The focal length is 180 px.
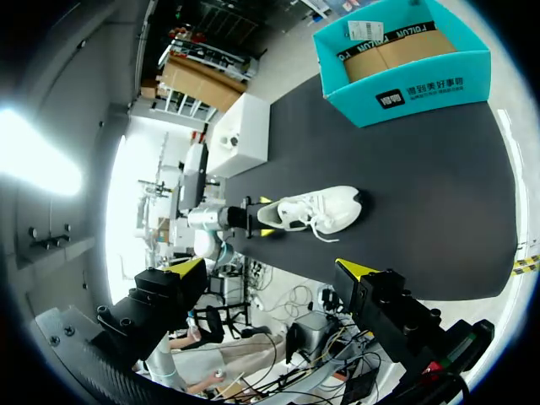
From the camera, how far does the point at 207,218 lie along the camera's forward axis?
0.645 metres

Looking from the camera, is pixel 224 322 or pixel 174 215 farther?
pixel 174 215

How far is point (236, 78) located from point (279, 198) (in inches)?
142.62

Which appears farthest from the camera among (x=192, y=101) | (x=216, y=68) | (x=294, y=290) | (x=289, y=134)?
(x=192, y=101)

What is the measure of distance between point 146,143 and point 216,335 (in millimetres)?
4749

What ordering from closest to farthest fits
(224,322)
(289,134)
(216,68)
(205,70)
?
(289,134), (224,322), (205,70), (216,68)

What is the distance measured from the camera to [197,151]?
70.32 inches

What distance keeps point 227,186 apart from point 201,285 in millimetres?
954

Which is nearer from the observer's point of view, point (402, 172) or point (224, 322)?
point (402, 172)

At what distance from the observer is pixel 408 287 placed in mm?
258

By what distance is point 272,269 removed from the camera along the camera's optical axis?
1778mm

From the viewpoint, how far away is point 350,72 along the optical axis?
0.414 metres

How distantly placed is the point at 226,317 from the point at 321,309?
178.9 cm

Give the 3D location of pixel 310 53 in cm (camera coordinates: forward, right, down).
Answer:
(173.3, 50.8, -190.6)

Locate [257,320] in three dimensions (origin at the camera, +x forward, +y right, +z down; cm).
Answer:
(185.8, -17.0, 151.4)

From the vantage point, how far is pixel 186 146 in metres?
4.506

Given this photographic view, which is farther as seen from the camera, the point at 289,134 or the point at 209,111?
the point at 209,111

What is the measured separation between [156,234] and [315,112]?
4.458 m

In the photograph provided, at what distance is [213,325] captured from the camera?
1.930 m

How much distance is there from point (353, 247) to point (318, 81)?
0.569m

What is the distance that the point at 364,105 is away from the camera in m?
0.310

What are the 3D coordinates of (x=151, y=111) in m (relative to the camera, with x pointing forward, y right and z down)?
(3.845, -3.449, -2.507)

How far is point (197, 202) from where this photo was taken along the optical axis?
1.708 meters
